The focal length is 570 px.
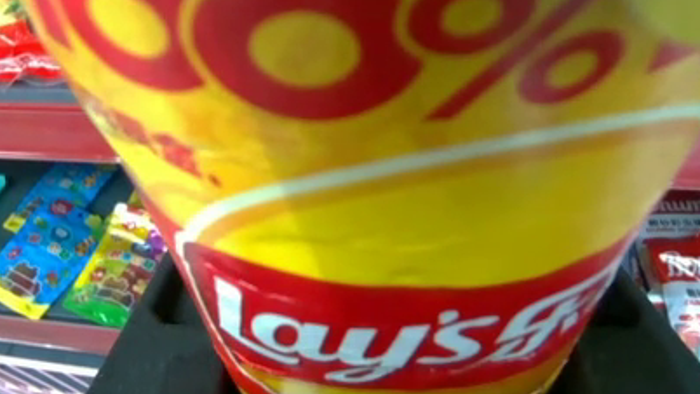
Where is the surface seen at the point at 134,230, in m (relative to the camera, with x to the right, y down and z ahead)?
(-0.287, 0.045, 0.748)

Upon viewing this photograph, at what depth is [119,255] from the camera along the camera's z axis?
2.398 feet

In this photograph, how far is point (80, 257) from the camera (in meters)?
0.735

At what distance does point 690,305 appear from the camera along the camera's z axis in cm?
61.3

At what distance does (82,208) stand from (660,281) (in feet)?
2.417

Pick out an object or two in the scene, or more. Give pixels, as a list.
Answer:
- yellow chips can (368, 114)

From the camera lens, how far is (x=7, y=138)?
360 millimetres

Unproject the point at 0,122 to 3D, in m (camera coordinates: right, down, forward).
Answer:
(-0.226, -0.048, 0.355)

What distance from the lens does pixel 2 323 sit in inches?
27.84

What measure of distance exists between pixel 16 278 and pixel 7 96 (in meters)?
0.448

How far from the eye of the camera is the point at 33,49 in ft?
1.120

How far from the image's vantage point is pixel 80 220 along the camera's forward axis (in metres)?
0.771

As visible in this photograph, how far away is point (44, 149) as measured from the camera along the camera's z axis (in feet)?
1.170
